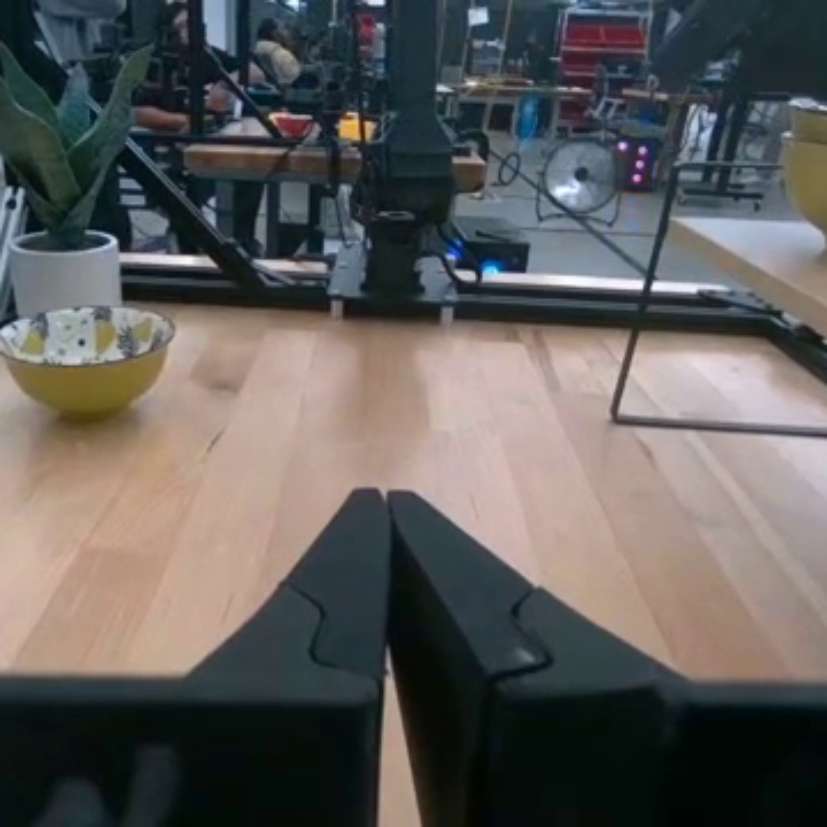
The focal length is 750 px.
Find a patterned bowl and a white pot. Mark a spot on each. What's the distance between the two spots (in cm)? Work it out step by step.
Patterned bowl: pixel (106, 334), depth ≈ 57.0 cm
White pot: pixel (67, 279), depth ≈ 65.1 cm
Offset in the image plane ≈ 8.1 cm
Depth offset = 65.1 − 57.0 = 8.1 cm
Distance = √(offset in the image plane² + depth offset²) = √(8.1² + 8.1²) = 11.5 cm
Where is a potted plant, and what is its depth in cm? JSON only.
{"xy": [56, 148], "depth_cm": 60.9}
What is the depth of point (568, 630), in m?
0.066
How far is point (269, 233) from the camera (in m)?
2.272
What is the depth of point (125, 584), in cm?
38.6
